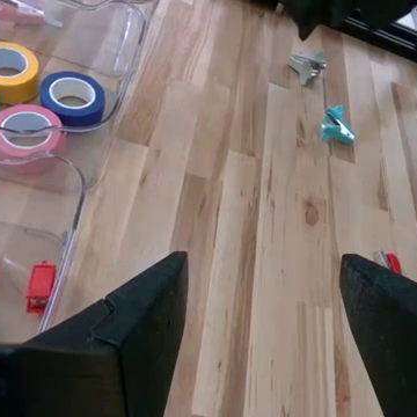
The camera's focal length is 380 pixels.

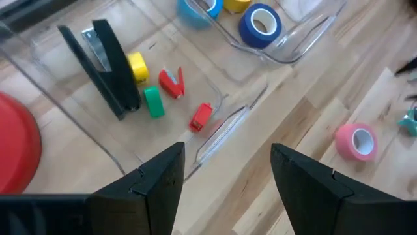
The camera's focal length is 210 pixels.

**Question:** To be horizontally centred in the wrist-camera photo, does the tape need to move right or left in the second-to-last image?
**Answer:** Right

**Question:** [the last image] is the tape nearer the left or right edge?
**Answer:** Right

